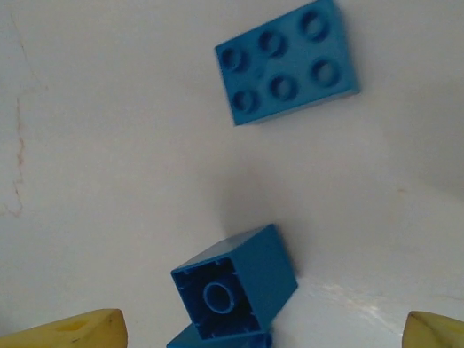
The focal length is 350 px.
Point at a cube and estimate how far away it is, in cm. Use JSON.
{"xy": [235, 282], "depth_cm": 13.5}
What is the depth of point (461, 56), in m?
0.117
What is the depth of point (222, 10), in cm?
15.0
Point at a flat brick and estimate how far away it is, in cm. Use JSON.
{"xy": [287, 59], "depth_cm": 12.3}
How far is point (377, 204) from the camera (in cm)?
14.0
